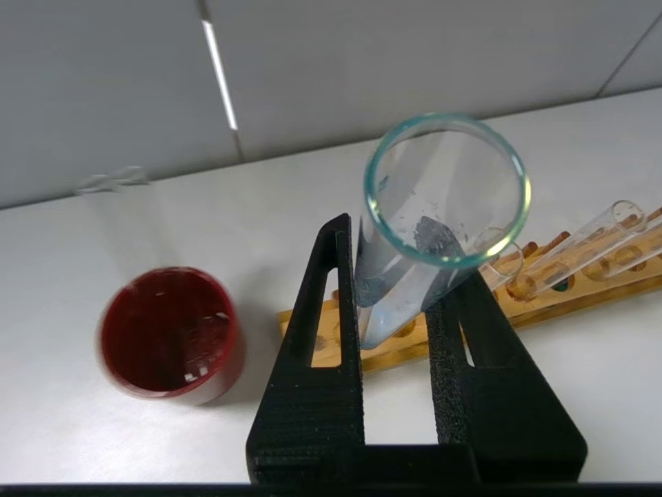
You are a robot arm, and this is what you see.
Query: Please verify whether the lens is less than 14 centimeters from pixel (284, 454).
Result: Yes.
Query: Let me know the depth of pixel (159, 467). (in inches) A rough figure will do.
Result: 13 inches.
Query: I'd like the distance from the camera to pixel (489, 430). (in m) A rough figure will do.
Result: 0.07 meters.
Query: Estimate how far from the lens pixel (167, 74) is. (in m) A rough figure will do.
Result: 0.33 meters.
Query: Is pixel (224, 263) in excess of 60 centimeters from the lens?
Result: No.
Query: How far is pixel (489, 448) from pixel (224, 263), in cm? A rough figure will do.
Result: 35 centimeters.
